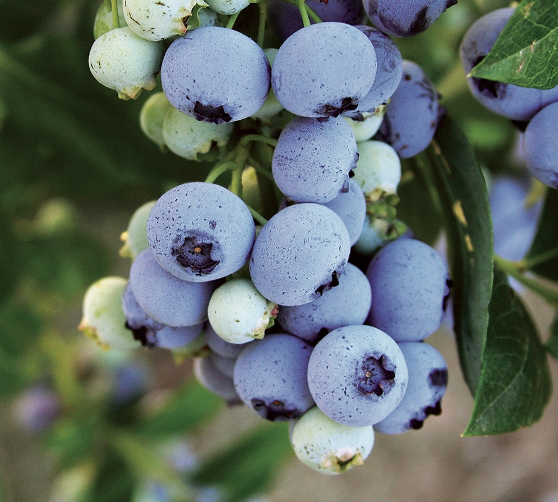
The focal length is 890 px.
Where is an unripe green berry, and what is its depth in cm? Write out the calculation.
Position in the image: (330, 443)
Edge pixels: (291, 433), (370, 452)
Apparent size = sqrt((370 - 291)**2 + (452 - 433)**2) = 81 px
Real size ~ 1.2 cm
Distance = focal length * real size / apparent size = 890 * 1.2 / 81 = 13.2 cm
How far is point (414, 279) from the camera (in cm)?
14.0
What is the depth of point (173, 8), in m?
0.120
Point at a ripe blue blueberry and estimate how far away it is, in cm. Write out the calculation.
Position in the image: (200, 232)
Edge pixels: (147, 223), (252, 240)
Apparent size = sqrt((252 - 147)**2 + (240 - 223)**2) = 106 px
Real size ~ 1.5 cm
Distance = focal length * real size / apparent size = 890 * 1.5 / 106 = 12.6 cm
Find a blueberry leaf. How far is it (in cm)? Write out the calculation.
Position in the image: (464, 240)
Edge pixels: (446, 115), (474, 394)
Apparent size = sqrt((474 - 446)**2 + (394 - 115)**2) = 280 px
Real size ~ 4.6 cm
Distance = focal length * real size / apparent size = 890 * 4.6 / 280 = 14.6 cm
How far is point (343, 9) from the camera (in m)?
0.135
